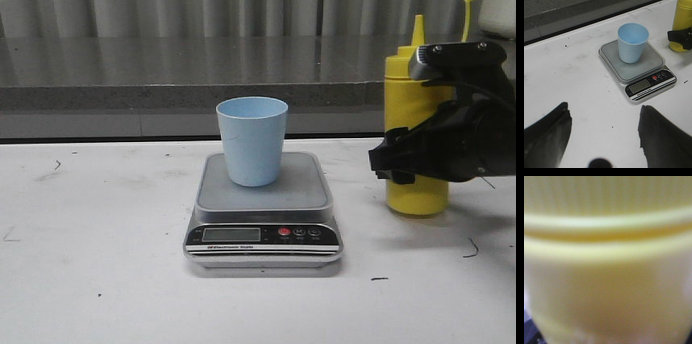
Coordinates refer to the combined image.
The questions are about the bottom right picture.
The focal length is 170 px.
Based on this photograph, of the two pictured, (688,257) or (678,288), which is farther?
(688,257)

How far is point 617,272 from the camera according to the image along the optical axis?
7.75 inches

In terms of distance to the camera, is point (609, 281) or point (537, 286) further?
point (537, 286)

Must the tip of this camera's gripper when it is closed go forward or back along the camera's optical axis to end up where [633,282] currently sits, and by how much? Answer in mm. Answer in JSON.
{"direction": "forward", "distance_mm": 65}

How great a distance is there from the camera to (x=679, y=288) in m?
0.157

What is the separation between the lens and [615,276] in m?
0.158

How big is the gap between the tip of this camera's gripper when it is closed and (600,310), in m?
0.016

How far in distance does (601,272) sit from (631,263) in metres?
0.089

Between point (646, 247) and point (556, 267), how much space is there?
11.9 centimetres

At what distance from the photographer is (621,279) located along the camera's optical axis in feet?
0.554

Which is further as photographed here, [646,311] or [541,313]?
[541,313]

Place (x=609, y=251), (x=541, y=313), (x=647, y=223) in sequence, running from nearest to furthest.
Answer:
(x=541, y=313) → (x=609, y=251) → (x=647, y=223)

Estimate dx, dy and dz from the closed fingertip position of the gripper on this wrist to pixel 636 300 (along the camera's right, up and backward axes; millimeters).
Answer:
(13, 2, -1)

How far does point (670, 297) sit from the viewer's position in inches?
4.70

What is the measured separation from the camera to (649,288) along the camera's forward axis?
6.49 inches

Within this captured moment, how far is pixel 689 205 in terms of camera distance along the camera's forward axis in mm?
280

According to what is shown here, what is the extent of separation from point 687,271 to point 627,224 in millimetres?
108

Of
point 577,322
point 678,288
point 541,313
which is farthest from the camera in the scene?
point 541,313

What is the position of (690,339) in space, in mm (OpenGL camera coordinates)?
(29, -28, -61)

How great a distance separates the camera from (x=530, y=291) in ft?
0.648

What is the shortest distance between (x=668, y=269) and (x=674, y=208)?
9.6 centimetres

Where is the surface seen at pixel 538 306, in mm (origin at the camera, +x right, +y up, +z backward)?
(-78, -52, -198)

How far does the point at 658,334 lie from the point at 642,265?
0.506ft

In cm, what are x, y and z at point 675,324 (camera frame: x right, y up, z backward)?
(2.8, -2.7, -7.3)

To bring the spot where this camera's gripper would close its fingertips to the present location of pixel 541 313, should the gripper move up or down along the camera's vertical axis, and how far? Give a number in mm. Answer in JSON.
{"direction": "down", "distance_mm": 30}

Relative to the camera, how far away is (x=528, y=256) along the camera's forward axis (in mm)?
197
